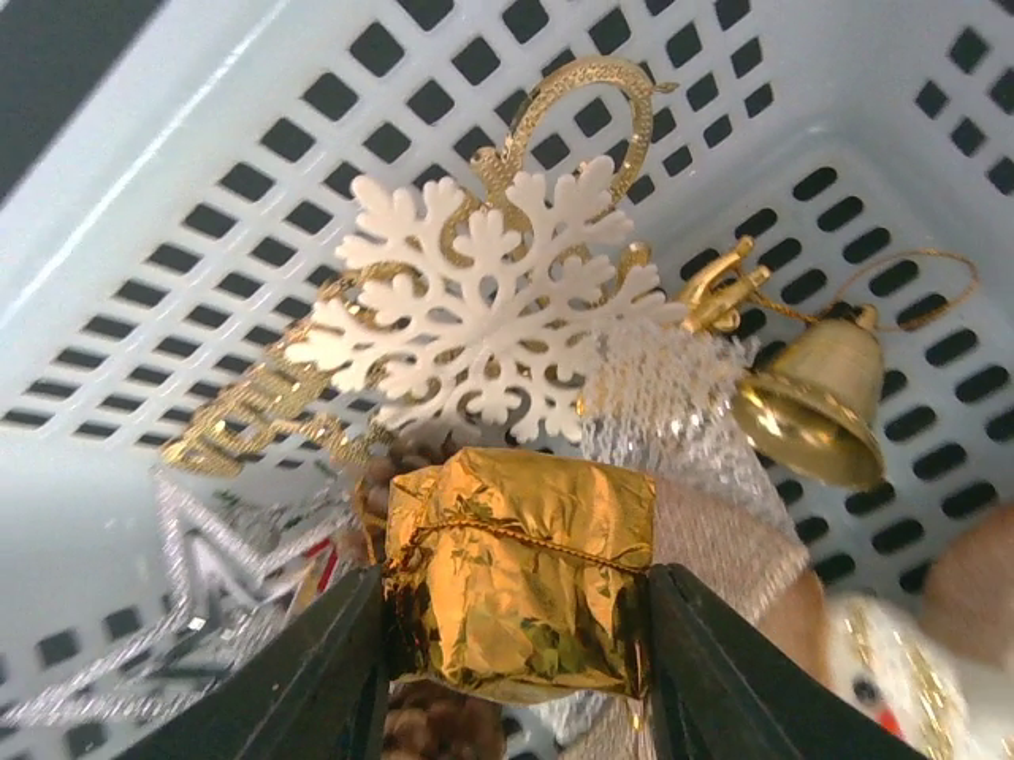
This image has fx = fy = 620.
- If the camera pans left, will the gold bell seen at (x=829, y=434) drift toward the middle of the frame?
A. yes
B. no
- B
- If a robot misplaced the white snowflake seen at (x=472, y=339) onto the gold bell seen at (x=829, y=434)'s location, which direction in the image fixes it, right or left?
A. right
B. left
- B
